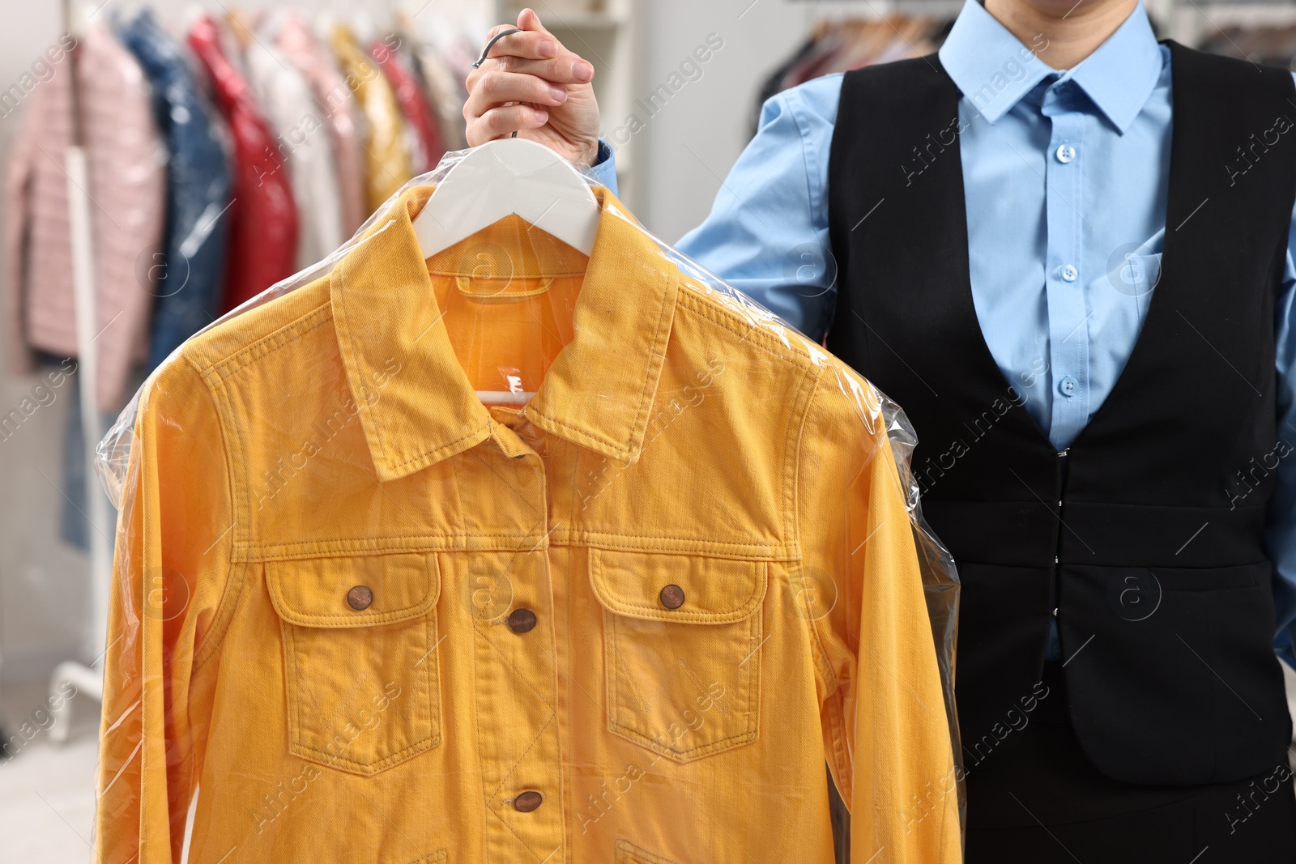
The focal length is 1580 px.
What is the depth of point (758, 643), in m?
1.150
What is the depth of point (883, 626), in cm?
112.8
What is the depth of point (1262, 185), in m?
1.227
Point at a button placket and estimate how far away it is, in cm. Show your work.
Position in the image: (1067, 261)
Endpoints: (1064, 80), (1069, 438)
Size in the image = √((1069 − 1064)² + (438 − 80)²) = 358 px
Real size ≈ 28.0 cm
Distance = focal length × real size ÷ size in the image = 1580 × 28.0 ÷ 358 = 123.6 cm
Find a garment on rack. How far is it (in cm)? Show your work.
Position in the image: (183, 190)
Endpoints: (147, 9), (193, 333)
Size in the image = √((193 − 147)² + (333 − 9)²) = 327 px
Real size ≈ 46.5 cm
Distance = focal length × real size ÷ size in the image = 1580 × 46.5 ÷ 327 = 224.7 cm
